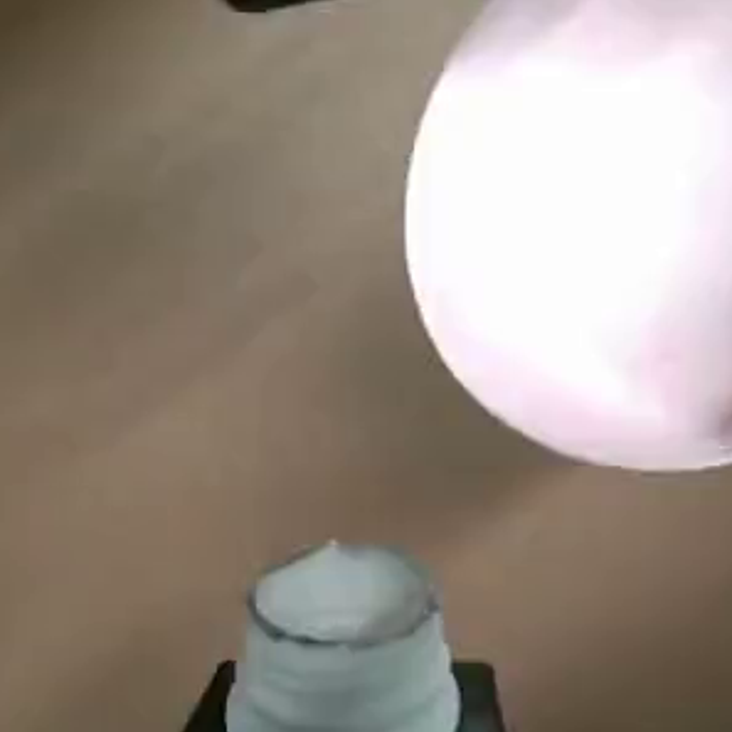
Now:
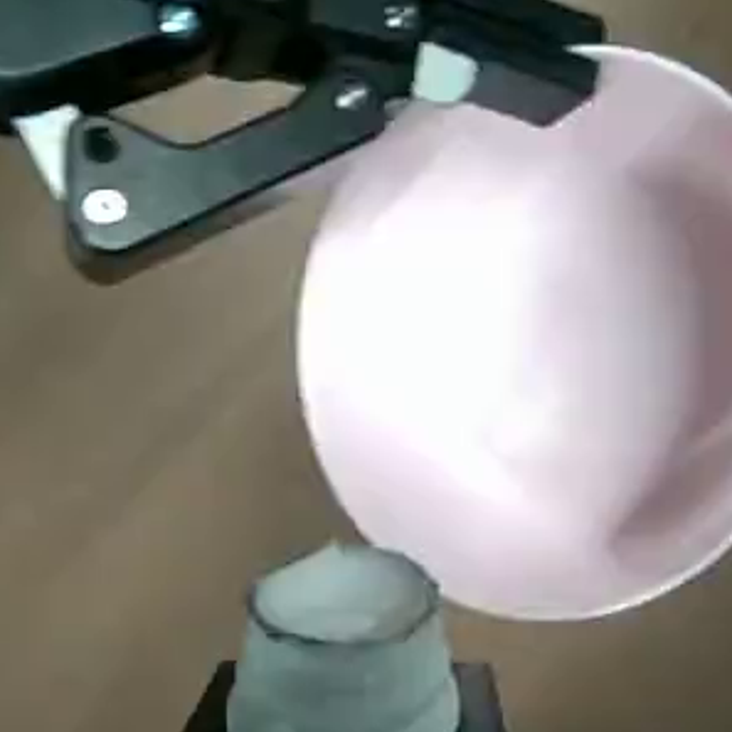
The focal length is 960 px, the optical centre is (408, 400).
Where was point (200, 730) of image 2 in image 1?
on the gripper
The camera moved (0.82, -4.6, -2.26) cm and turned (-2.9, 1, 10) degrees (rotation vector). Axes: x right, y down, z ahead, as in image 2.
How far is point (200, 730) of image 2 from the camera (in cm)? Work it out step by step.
Same point in image 1: it moves with the camera, so can't triangulate
Depth by eye ≈ 12.7 cm
